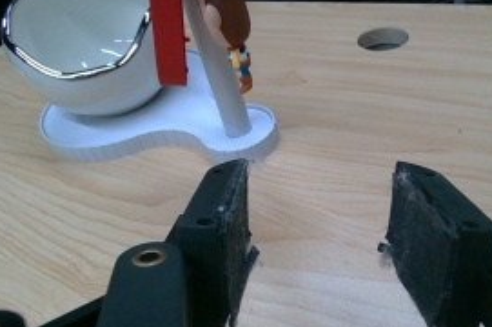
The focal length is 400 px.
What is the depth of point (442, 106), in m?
0.299
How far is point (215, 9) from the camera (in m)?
0.193
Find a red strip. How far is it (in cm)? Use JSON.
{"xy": [167, 20], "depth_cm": 21.5}
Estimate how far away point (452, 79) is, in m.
0.321
